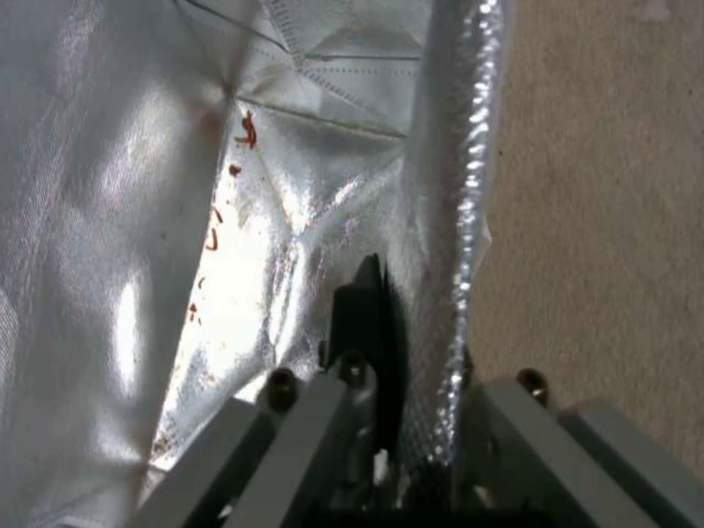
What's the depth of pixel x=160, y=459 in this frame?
29.5 centimeters
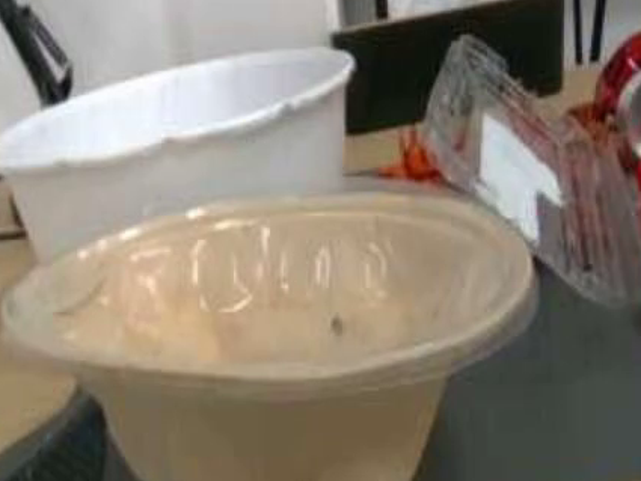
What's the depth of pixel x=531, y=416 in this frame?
28.0 centimeters
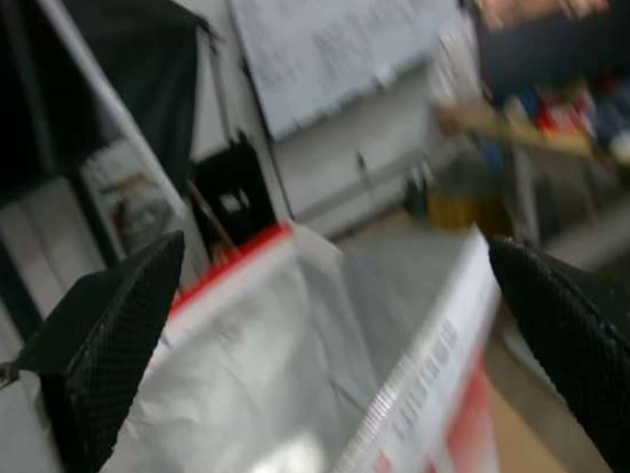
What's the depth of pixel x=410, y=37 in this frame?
248.5 centimeters
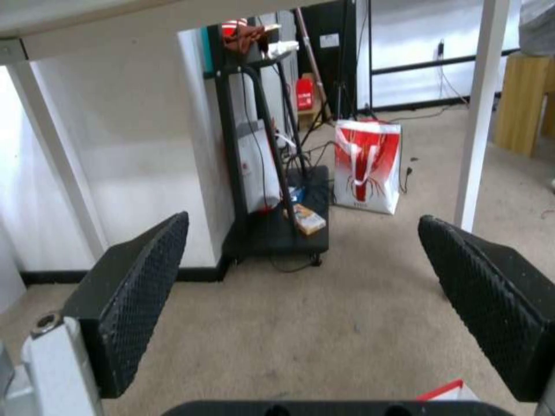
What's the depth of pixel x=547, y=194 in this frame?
119.4 centimeters
